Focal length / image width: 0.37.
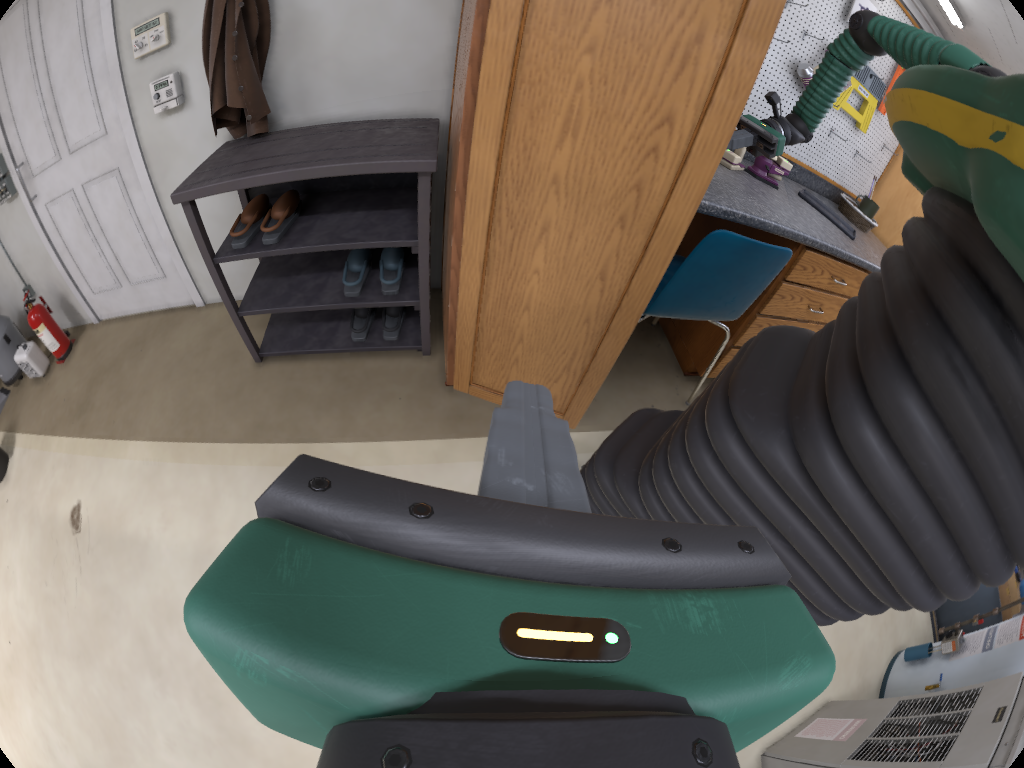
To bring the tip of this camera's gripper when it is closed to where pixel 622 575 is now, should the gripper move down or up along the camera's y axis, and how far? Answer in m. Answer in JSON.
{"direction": "down", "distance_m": 0.023}

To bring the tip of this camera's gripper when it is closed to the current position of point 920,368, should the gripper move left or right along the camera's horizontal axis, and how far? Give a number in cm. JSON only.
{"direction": "right", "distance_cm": 29.2}

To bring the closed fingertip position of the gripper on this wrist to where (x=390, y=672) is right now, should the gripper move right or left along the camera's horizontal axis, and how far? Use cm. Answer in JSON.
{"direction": "left", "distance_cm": 2.1}

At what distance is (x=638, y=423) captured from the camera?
2.307ft

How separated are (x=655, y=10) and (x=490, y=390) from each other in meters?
1.105

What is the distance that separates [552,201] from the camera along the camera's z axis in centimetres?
67.7

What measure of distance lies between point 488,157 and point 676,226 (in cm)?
37.7

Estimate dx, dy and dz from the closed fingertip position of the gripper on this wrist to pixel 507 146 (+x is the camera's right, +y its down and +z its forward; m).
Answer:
(-0.014, -0.451, 0.423)

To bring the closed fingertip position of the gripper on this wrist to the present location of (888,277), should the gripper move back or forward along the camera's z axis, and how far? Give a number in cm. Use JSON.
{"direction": "forward", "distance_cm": 3.9}

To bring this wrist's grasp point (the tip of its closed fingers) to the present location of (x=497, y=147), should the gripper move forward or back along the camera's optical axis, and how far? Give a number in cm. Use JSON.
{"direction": "forward", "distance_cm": 42.0}

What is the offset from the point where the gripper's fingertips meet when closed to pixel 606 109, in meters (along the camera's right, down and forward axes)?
(0.152, -0.469, 0.318)

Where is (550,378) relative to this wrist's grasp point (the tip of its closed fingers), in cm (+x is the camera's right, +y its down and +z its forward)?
(10.7, -2.7, 92.1)

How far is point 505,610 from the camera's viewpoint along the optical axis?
0.156ft

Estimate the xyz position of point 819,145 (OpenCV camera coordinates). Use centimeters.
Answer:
(147.2, -114.2, 112.6)

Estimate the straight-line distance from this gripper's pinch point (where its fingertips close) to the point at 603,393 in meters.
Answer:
1.366

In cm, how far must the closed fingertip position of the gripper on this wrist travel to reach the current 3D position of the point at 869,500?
33.3

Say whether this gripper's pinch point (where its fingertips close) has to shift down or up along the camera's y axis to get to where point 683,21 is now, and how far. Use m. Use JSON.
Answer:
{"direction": "up", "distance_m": 0.556}

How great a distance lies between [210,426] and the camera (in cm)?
113.3

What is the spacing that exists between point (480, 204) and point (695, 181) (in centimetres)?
42.2

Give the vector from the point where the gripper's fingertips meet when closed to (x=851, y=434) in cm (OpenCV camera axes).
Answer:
(27.8, 3.2, 4.0)
